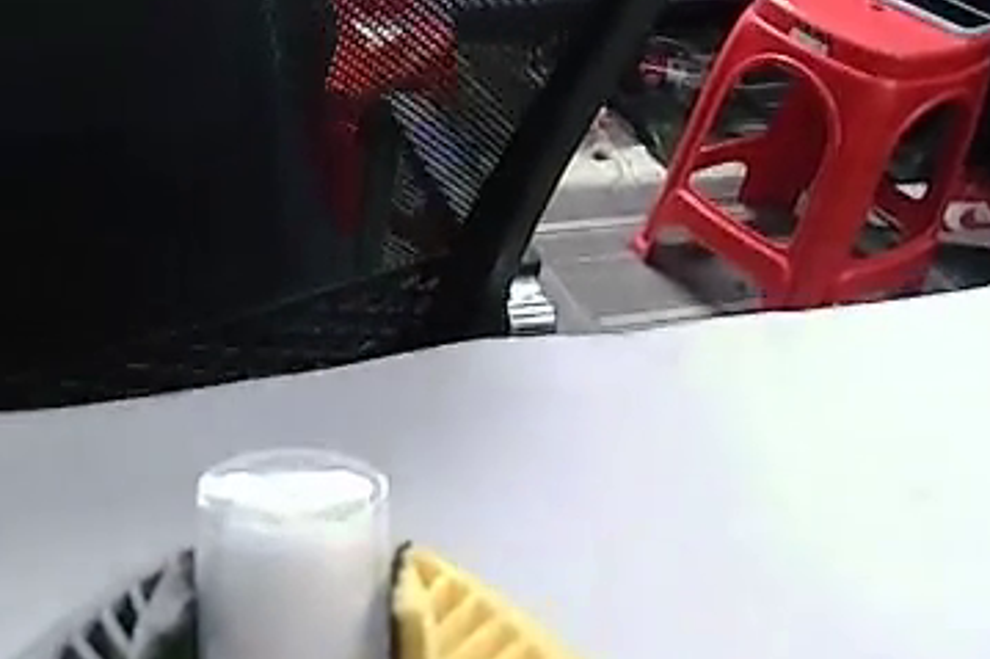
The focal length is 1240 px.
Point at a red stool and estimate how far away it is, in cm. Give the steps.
Location: (850, 125)
Edge pixels: (702, 87), (959, 195)
Size in pixels = sqrt((959 - 702)^2 + (195 - 87)^2) = 279 px
Real size ≈ 36.7 cm
Distance from the camera = focal length * real size / size in pixels = 1240 * 36.7 / 279 = 163.1 cm
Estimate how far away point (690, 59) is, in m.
2.203
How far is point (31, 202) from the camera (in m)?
0.517
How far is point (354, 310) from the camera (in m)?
0.583
